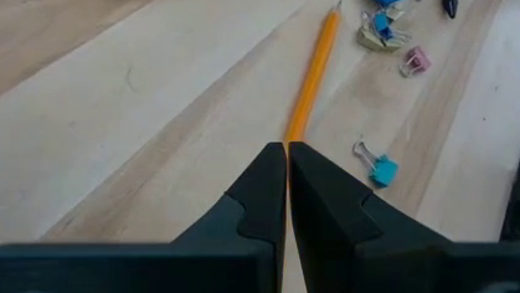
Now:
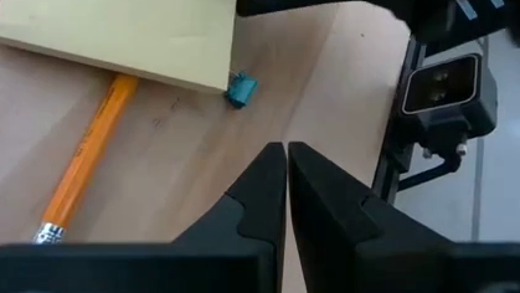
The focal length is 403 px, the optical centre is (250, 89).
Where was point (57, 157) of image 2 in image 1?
hidden
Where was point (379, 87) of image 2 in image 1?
[500, 171]
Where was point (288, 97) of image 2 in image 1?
[420, 178]
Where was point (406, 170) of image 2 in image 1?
out of view
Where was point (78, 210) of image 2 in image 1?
hidden
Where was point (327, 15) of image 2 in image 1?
[453, 101]
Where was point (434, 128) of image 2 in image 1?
out of view
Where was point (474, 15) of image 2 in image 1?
out of view
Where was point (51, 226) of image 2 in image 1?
hidden
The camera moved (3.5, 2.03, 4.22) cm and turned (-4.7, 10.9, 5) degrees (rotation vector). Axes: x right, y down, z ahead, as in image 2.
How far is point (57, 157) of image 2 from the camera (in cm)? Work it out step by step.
Match in image 1: hidden, so can't triangulate
Estimated depth ≈ 12.4 cm
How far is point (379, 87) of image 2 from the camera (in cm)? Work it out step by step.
Match in image 1: (500, 171)
Lens distortion: small
Without the rotation = (500, 171) rotated by (4.7, -10.9, -5) degrees = (406, 115)
Disparity in y = 115 - 87 = 28 px
Pixels from centre = 115 - 89 = 26 px
Depth = (focal length * move down - pixels from centre * move ahead) / disparity = (403 * 2.03 - 26 * 4.22) / 28 = (818.09 - 109.72) / 28 = 708.37 / 28 = 25.3 cm
